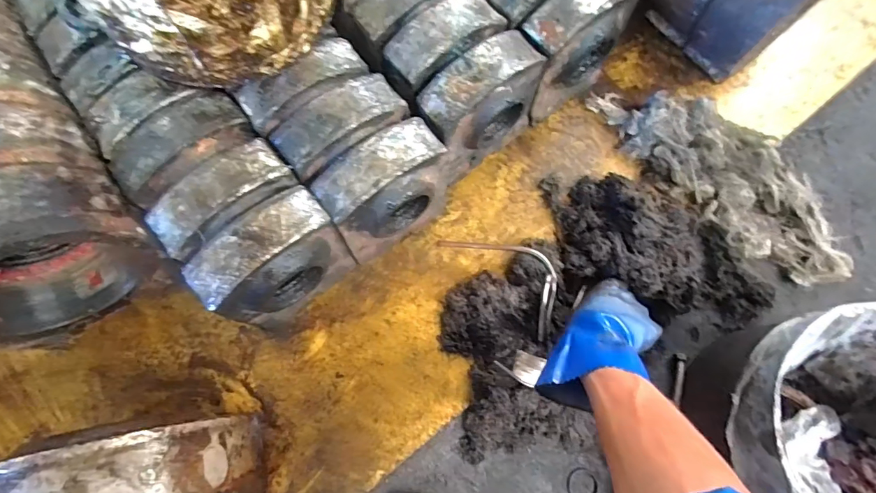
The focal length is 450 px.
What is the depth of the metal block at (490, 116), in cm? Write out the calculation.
Opposite edges: (439, 136), (544, 56)
Real size parallel to the image plane ≈ 18.9 cm
Apparent size = √((544 − 439)² + (136 − 56)²) = 132 px
Distance from the camera = focal length × real size / apparent size = 450 × 18.9 / 132 = 64.4 cm
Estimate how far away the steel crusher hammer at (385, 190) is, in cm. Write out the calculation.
Opposite edges: (333, 223), (444, 146)
Real size parallel to the image plane ≈ 18.0 cm
Apparent size = √((444 − 333)² + (223 − 146)²) = 135 px
Distance from the camera = focal length × real size / apparent size = 450 × 18.0 / 135 = 60.0 cm
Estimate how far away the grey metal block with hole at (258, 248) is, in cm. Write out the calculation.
Opposite edges: (207, 309), (326, 214)
Real size parallel to the image plane ≈ 19.4 cm
Apparent size = √((326 − 207)² + (309 − 214)²) = 152 px
Distance from the camera = focal length × real size / apparent size = 450 × 19.4 / 152 = 57.4 cm
